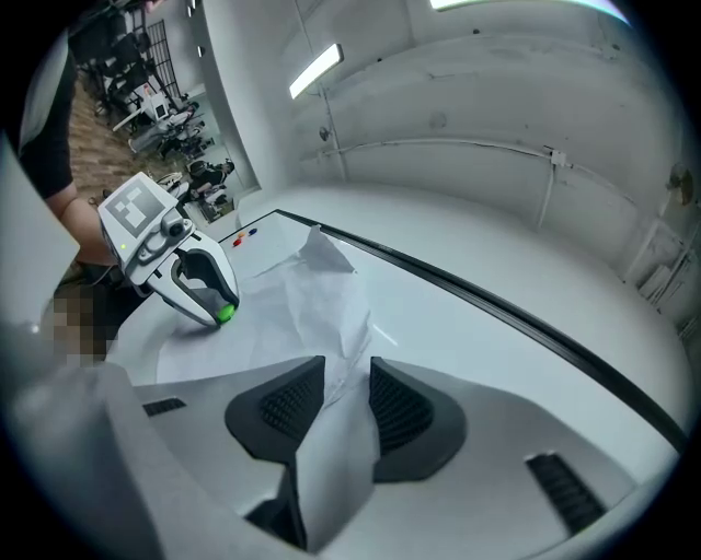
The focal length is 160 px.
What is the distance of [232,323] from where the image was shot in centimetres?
17.6

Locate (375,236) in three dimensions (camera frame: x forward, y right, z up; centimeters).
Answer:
(108.3, 16.4, 28.0)

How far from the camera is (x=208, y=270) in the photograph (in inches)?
7.07

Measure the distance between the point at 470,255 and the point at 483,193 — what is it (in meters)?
0.824

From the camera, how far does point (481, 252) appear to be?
78.9 cm

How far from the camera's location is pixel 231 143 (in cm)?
268.7

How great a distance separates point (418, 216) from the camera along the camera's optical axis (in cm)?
117.8

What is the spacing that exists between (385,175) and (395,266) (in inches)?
79.42

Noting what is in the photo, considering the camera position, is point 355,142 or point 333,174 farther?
point 333,174

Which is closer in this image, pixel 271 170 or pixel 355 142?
pixel 355 142

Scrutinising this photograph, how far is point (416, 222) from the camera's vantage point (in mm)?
1116

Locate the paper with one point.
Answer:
(328,327)

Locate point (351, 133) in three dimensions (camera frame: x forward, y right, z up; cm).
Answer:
(178.4, 0.6, 191.9)

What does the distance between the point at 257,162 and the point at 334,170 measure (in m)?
1.802

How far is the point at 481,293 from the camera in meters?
0.142

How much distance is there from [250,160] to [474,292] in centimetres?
407.8

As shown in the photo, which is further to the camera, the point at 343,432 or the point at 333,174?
the point at 333,174

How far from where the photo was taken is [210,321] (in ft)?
0.500
